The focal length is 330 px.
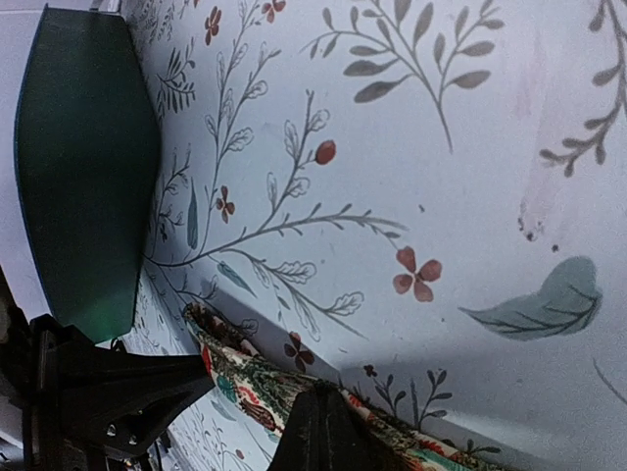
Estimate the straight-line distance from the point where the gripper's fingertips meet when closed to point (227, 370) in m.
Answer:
0.048

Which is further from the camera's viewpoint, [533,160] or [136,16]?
[136,16]

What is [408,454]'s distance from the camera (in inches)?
2.90

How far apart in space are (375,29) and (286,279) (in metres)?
0.075

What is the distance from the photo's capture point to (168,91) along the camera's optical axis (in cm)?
16.1

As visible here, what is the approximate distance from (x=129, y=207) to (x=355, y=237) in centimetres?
16.7

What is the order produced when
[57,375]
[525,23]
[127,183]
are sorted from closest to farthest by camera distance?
1. [525,23]
2. [57,375]
3. [127,183]

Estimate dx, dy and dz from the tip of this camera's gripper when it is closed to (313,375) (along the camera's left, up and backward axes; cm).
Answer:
(0.2, 0.6, -0.8)

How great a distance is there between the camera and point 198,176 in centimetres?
14.1

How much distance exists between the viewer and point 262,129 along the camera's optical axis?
10.3 cm

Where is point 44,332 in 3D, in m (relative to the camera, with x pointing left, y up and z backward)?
(0.154, -0.056, -0.141)

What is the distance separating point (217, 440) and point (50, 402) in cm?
11.8

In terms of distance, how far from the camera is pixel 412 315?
7.2 centimetres

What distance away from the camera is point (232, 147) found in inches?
4.60

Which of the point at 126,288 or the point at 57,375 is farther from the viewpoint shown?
the point at 126,288

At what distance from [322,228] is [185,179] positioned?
93 millimetres

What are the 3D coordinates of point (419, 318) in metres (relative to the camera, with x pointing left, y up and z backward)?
(-0.023, -0.019, -0.071)

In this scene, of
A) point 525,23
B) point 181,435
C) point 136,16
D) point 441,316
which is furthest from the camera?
point 181,435

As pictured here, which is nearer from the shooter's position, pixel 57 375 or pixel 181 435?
pixel 57 375

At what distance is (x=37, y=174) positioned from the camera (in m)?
0.123

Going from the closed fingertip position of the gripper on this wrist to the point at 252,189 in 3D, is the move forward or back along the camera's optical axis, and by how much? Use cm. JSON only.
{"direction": "forward", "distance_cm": 1.8}

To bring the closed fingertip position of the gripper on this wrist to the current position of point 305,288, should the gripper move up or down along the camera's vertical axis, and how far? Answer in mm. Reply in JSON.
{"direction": "up", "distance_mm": 36}

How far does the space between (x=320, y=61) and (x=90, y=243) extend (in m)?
0.189

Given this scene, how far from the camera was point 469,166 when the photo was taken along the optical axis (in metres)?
0.058

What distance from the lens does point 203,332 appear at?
142 mm

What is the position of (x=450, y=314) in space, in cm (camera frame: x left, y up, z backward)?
(-2.8, -1.7, -6.5)
